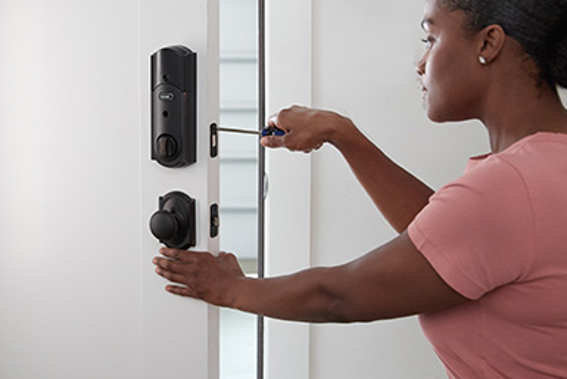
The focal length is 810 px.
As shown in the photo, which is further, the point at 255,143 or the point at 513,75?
the point at 255,143

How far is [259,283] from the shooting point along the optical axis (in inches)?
47.3

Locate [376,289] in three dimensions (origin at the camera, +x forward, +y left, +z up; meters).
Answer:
(1.12, -0.12, -0.13)

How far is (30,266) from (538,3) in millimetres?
948

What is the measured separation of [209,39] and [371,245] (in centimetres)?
80

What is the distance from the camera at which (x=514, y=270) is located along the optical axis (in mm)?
1092

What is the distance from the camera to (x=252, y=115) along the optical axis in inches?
158

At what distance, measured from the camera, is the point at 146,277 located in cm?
132

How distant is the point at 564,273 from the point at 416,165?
2.43ft

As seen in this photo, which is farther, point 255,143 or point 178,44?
point 255,143

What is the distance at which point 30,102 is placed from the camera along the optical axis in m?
1.41

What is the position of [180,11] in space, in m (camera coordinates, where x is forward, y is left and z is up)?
(1.22, 0.16, 0.27)

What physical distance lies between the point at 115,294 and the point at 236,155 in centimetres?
261

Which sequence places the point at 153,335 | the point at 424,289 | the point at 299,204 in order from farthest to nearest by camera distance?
the point at 299,204
the point at 153,335
the point at 424,289

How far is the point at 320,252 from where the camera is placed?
6.20ft

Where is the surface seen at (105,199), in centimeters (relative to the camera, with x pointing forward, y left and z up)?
(135, 30, -2)

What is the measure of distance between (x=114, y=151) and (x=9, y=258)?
0.33m

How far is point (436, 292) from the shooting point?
111 cm

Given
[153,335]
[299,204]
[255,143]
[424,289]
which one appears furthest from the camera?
[255,143]

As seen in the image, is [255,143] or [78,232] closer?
[78,232]

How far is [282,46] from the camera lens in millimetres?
1810

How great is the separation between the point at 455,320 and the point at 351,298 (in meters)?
0.15

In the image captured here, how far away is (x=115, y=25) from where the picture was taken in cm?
129
